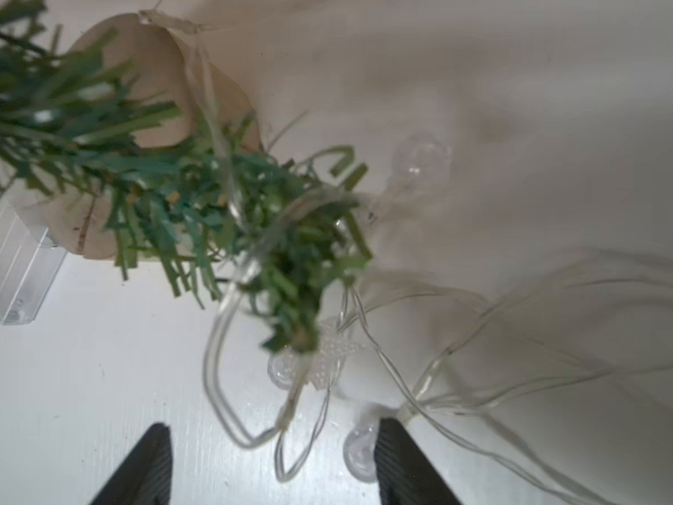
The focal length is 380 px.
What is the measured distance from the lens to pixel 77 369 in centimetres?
20.0

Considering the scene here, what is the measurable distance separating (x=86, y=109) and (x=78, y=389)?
19.0cm

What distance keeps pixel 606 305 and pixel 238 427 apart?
14.3 centimetres

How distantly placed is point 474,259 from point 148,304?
0.154 metres

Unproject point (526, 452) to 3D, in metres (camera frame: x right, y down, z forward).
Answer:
(0.059, 0.060, 0.140)

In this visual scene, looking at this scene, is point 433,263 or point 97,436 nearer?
point 433,263

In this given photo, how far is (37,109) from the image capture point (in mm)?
67

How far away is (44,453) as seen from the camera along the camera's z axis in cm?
20.4

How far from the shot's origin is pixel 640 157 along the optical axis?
0.440 feet

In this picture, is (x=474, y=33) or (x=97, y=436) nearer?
(x=474, y=33)

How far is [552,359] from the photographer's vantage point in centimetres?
13.9

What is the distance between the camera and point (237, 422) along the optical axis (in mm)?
169

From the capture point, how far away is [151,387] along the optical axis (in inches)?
7.23

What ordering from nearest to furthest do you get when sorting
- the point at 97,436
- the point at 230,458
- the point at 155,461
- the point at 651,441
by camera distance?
the point at 155,461
the point at 651,441
the point at 230,458
the point at 97,436

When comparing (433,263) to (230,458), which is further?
(230,458)

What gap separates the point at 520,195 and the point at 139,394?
0.192m

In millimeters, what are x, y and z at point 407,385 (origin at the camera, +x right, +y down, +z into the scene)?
(24, 46, 150)

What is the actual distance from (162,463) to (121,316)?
0.433ft

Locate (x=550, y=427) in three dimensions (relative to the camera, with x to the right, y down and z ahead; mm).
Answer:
(66, 52, 139)

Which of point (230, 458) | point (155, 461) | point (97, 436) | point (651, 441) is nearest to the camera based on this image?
point (155, 461)

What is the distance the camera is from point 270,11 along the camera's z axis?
17.2 centimetres

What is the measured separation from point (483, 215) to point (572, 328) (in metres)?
0.042

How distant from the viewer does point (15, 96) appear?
0.213 feet
